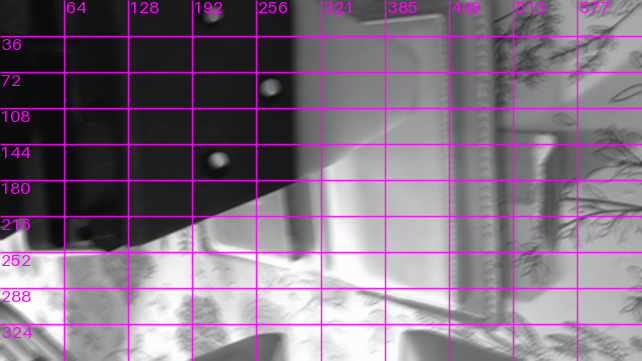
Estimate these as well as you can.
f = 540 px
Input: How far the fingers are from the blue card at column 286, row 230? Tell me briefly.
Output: Approximately 125 millimetres.
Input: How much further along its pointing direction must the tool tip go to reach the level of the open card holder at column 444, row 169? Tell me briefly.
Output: 80 millimetres in the pointing direction.
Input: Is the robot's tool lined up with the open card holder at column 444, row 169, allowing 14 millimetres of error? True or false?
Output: false
